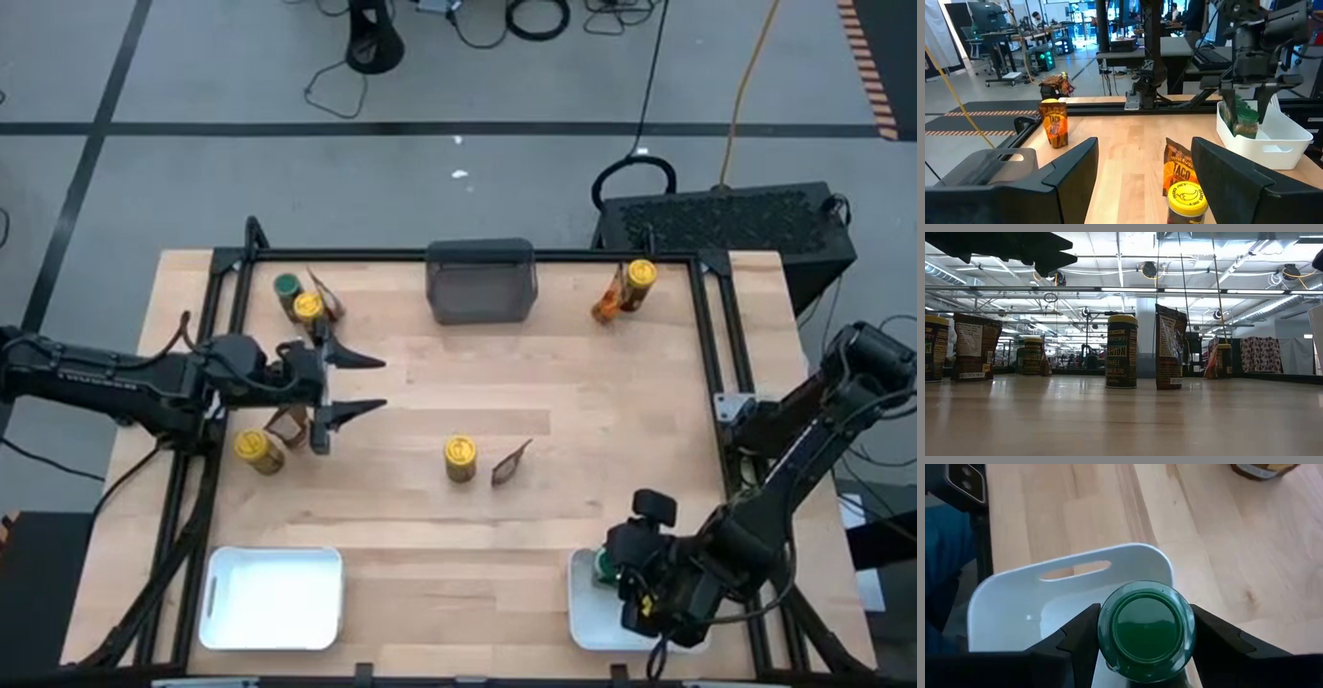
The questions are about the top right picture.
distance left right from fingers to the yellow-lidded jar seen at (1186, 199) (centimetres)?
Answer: Right: 6.4 centimetres.
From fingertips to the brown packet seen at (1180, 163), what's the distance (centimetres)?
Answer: 24.4 centimetres.
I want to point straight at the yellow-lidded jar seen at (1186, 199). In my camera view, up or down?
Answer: Down.
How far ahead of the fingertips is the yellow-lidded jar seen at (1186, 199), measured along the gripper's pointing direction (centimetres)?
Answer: 10.0 centimetres.
